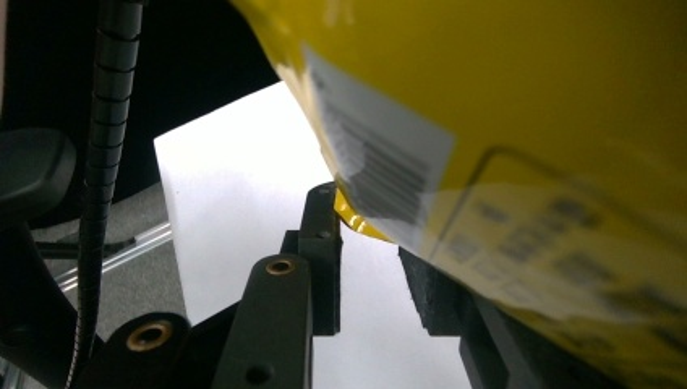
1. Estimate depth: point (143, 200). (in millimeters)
1263 mm
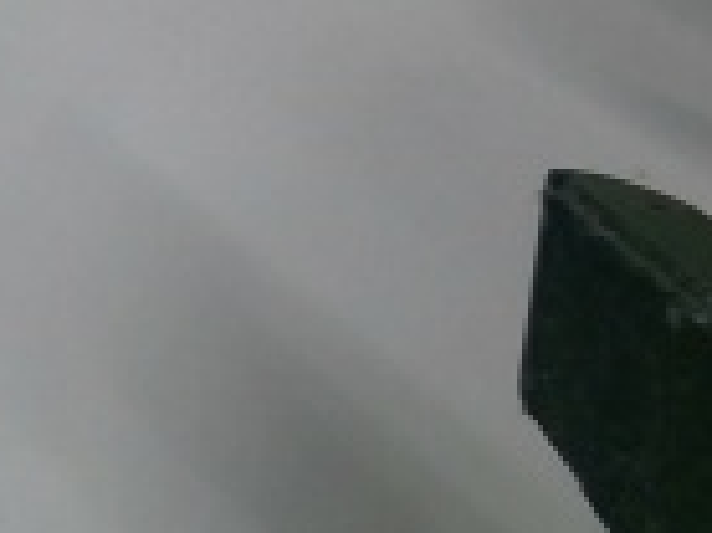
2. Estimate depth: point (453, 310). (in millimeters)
155 mm
